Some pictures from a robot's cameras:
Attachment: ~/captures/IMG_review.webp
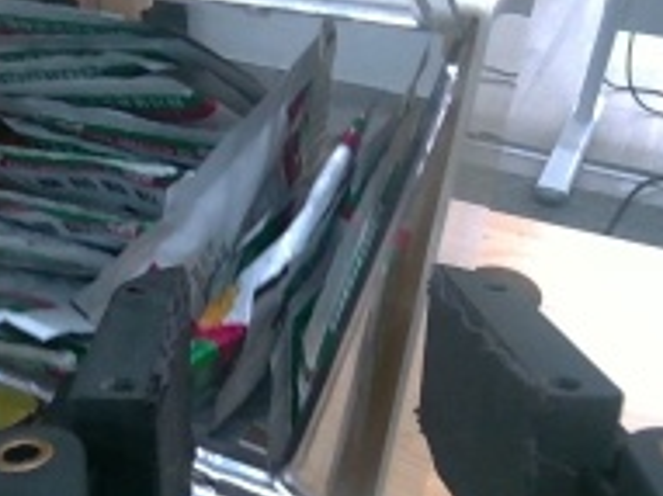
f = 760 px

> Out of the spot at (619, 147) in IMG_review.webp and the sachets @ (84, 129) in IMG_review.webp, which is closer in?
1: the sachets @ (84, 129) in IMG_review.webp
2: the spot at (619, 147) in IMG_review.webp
1
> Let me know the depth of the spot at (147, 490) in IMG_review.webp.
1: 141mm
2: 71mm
2
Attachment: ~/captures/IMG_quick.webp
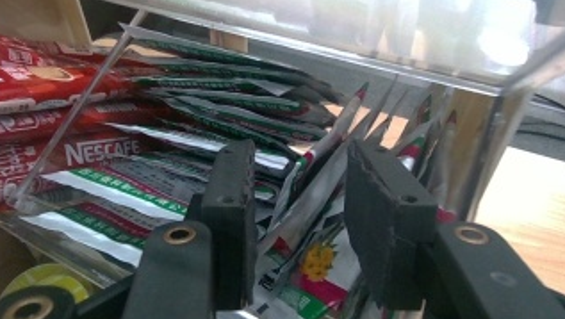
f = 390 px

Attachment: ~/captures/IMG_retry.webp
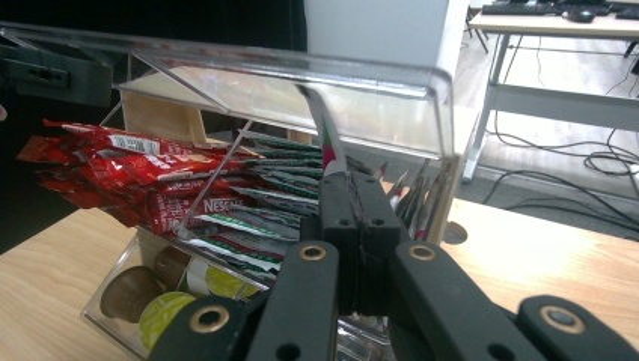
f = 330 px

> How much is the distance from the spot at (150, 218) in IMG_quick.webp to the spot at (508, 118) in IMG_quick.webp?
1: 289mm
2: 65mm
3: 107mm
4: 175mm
3
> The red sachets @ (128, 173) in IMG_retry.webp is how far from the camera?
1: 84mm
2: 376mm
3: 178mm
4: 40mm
3
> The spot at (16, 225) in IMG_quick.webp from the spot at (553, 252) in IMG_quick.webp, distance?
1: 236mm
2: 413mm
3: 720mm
2
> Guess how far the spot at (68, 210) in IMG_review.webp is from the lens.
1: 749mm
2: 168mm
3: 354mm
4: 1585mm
2
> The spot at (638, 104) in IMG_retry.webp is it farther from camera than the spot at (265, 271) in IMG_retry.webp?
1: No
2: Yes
2
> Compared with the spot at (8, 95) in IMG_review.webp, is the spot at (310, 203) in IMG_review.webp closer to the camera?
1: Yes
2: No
1
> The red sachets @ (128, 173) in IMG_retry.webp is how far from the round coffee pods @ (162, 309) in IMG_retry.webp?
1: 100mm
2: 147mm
2
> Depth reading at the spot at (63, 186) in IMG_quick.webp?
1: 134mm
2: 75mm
1
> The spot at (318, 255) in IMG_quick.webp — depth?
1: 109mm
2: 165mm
1
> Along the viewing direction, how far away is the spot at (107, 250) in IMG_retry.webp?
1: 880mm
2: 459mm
2
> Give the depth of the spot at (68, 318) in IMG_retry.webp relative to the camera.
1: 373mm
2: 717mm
1
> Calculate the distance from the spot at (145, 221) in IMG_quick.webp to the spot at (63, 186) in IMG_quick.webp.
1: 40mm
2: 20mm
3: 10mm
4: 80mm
1
